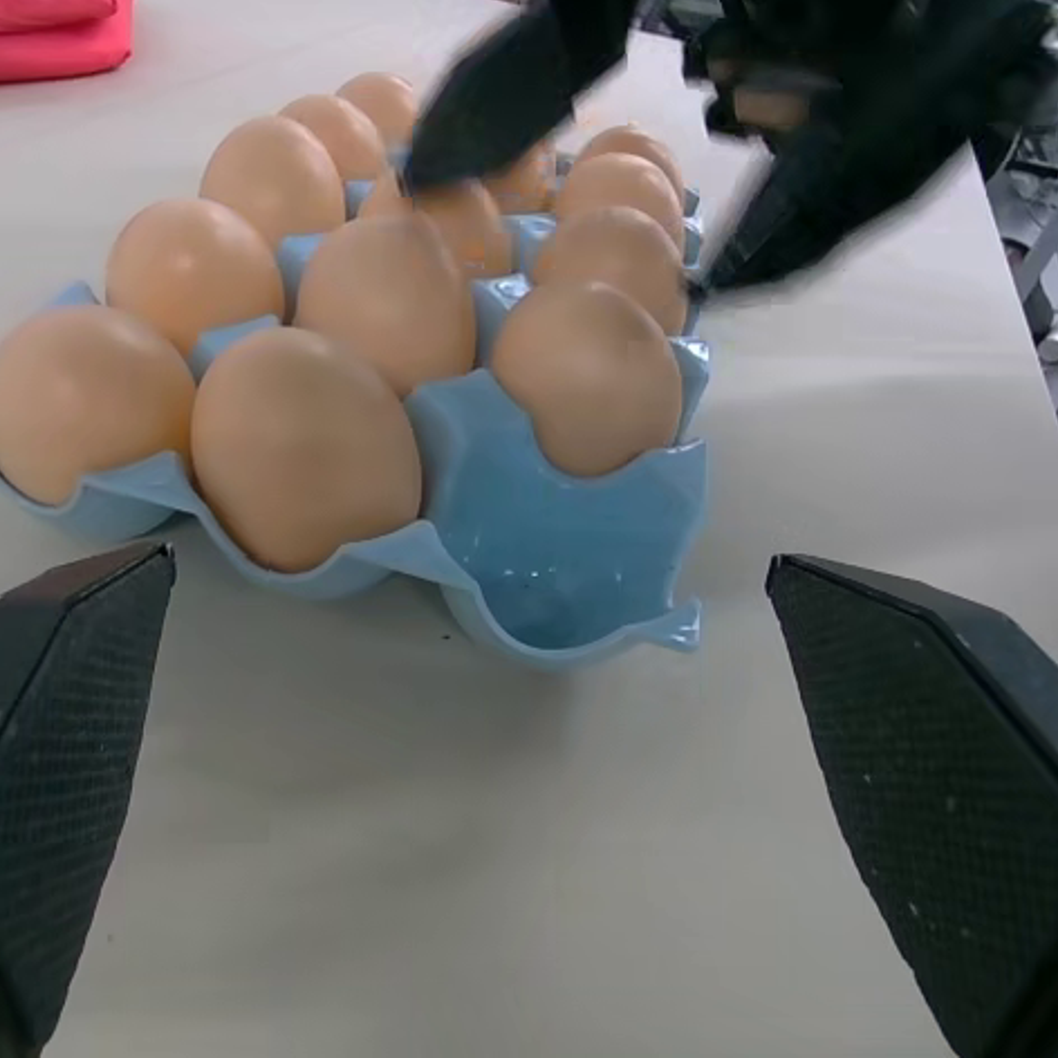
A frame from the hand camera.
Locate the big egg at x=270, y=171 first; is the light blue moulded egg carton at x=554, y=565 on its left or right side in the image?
right
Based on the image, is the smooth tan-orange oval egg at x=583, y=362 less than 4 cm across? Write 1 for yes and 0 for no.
1
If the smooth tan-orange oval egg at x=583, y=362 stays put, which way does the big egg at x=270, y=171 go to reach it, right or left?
right
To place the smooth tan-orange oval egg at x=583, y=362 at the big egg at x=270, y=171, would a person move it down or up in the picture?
up
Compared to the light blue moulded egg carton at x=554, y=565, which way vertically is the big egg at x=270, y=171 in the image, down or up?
up
